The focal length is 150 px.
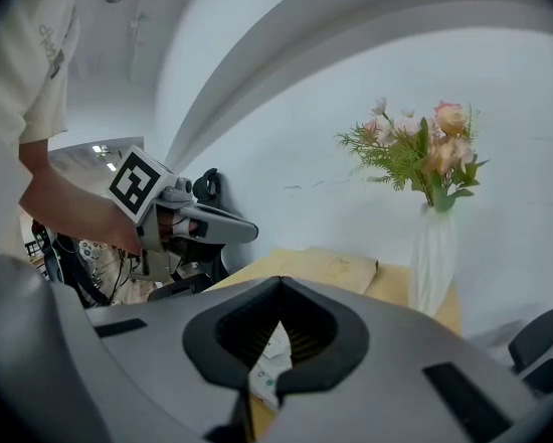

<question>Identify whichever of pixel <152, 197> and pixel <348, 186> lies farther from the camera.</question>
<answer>pixel <348, 186></answer>
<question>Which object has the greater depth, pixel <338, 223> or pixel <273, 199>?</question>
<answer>pixel <273, 199></answer>
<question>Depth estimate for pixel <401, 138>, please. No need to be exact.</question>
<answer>122 millimetres</answer>
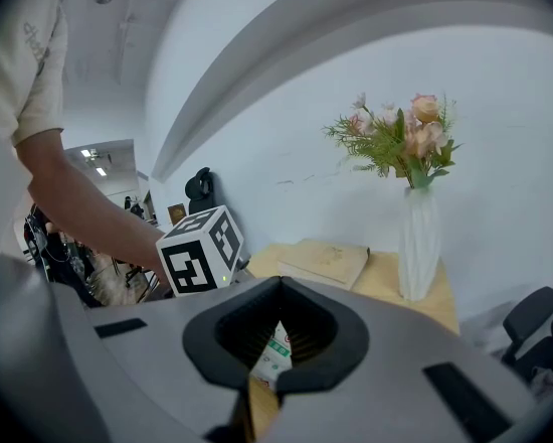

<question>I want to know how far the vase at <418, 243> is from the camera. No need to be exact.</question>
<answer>176 millimetres</answer>
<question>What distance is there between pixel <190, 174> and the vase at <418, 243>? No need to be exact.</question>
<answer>1376 millimetres</answer>
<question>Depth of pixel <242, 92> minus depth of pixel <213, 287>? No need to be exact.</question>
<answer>385 millimetres</answer>
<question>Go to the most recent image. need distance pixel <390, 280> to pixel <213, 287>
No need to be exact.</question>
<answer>356 millimetres</answer>
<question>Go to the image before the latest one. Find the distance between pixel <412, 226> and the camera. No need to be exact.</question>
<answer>297 millimetres</answer>
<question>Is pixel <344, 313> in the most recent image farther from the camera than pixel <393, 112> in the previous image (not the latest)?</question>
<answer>no</answer>
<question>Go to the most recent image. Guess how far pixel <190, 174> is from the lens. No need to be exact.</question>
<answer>1119 millimetres</answer>
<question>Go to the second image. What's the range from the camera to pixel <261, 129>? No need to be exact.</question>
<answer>529 millimetres</answer>
